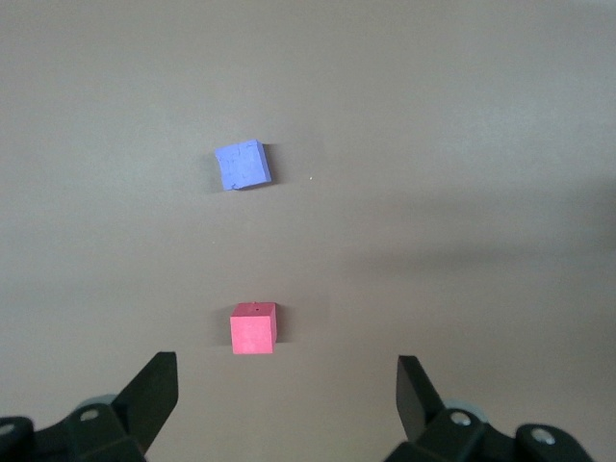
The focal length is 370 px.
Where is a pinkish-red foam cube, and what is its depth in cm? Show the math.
Location: (253, 320)
Opposite edges: (253, 302), (253, 353)
Size in pixels = 353 − 302 = 51 px
Physical size ≈ 7.9 cm
Distance = focal length × physical size / size in pixels = 370 × 7.9 / 51 = 57.3 cm
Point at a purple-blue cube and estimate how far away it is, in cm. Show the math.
Location: (243, 161)
Opposite edges: (221, 170), (266, 159)
Size in pixels = √((266 − 221)² + (170 − 159)²) = 46 px
Physical size ≈ 6.4 cm
Distance = focal length × physical size / size in pixels = 370 × 6.4 / 46 = 51.5 cm
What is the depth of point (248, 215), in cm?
58.4
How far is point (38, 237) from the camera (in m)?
0.592
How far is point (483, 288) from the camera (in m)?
0.595
